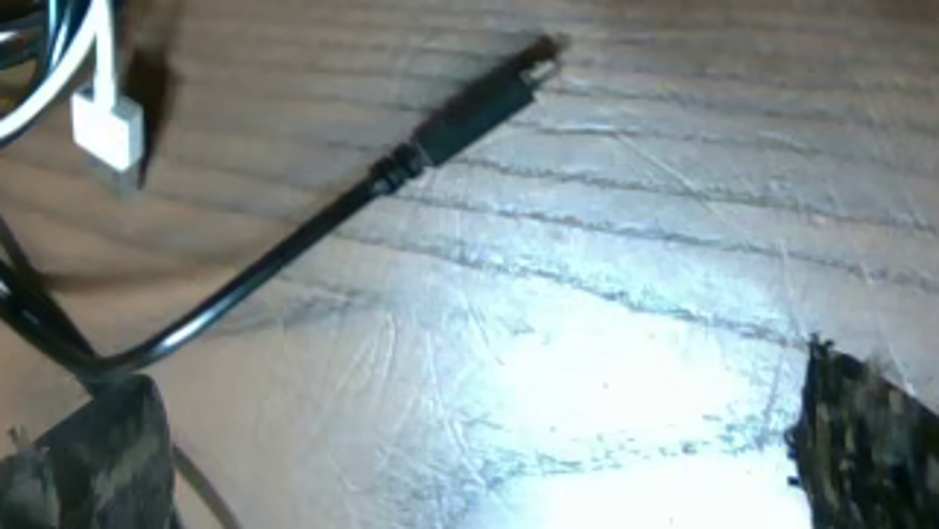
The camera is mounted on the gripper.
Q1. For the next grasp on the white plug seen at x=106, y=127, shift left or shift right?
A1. left

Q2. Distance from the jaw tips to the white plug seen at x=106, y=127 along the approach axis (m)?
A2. approximately 0.10m

